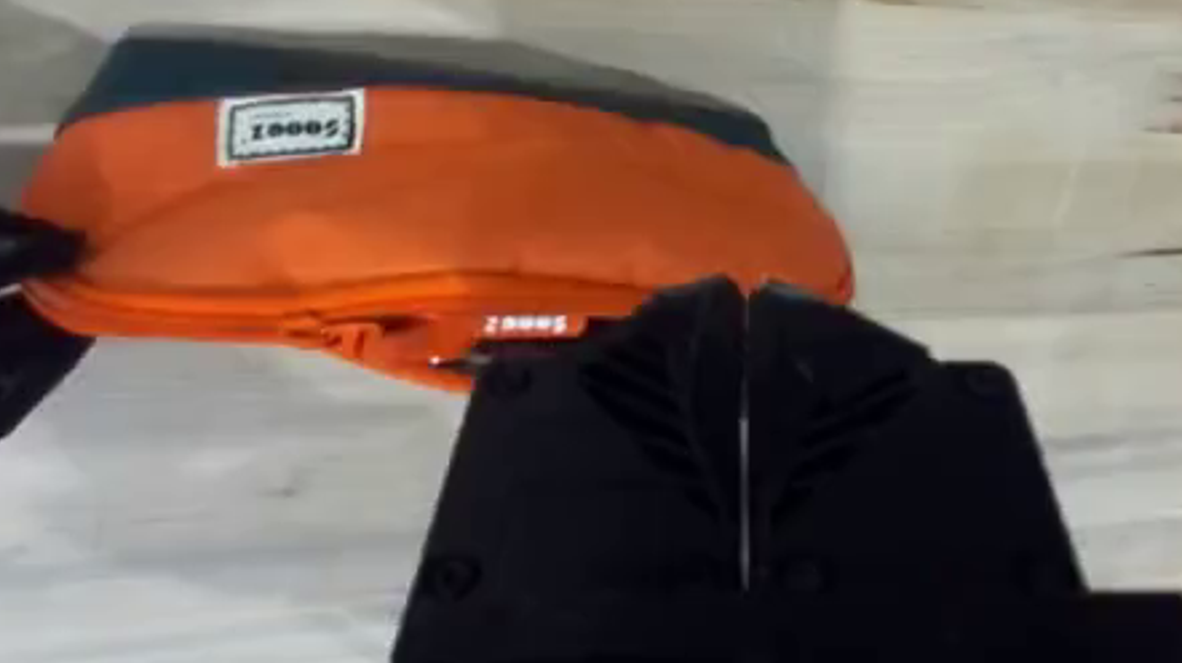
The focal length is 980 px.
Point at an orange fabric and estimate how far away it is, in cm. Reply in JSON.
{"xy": [517, 207], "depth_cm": 25.3}
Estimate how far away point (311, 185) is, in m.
0.249
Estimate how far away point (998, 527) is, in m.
0.115
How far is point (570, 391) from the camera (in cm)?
13.8
